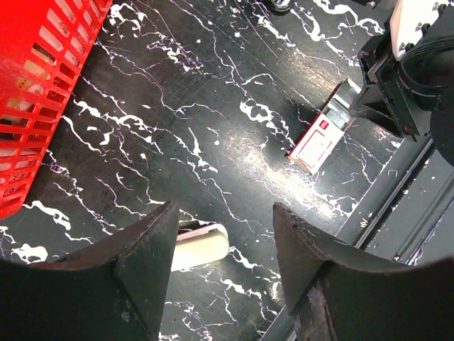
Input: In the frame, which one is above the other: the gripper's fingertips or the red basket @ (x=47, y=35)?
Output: The red basket @ (x=47, y=35).
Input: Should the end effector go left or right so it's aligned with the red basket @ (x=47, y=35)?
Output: Left.
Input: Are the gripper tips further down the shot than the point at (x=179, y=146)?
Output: Yes.
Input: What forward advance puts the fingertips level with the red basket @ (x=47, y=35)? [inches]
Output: 6 inches.
